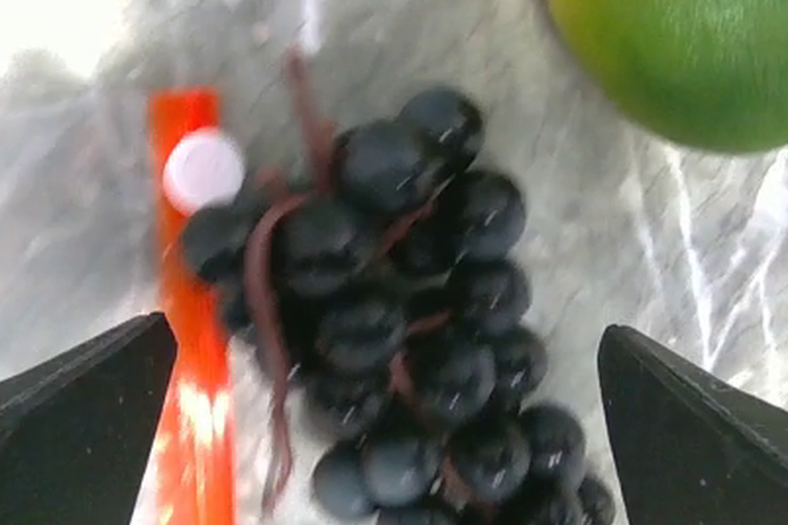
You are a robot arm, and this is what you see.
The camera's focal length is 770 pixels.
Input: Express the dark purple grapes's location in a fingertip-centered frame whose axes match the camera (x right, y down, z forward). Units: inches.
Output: (0.4, 0.8, 0.5)
